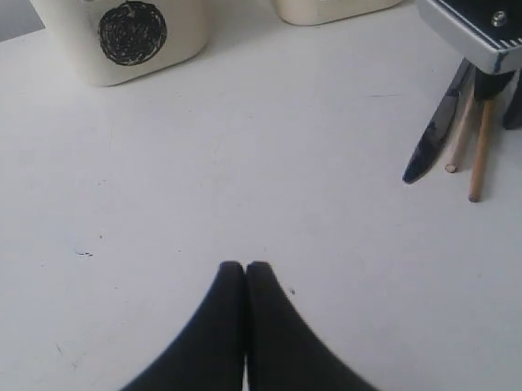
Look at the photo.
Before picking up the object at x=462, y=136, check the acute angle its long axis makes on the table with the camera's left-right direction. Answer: ~64 degrees
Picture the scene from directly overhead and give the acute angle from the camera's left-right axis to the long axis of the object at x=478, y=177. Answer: ~67 degrees
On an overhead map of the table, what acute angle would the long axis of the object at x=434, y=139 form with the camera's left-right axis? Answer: ~59 degrees
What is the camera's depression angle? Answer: ~45 degrees
